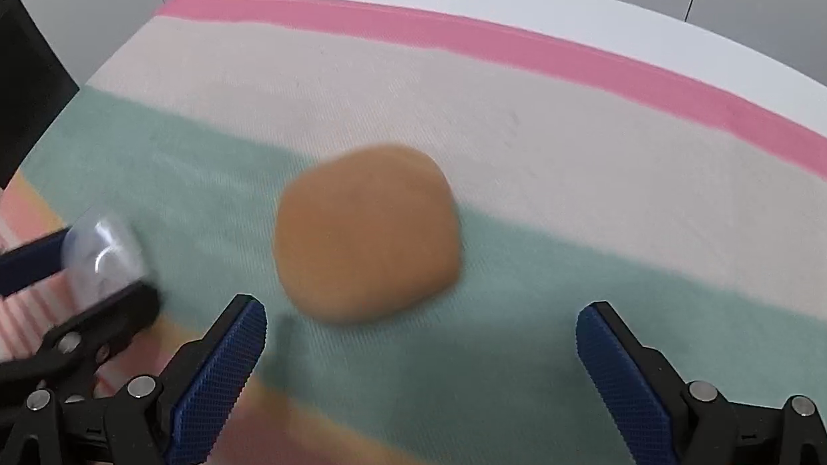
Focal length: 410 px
From the lens, the tan rounded sponge @ (365, 227) is about 13 centimetres away.
The tan rounded sponge @ (365, 227) is approximately 6 centimetres in width.
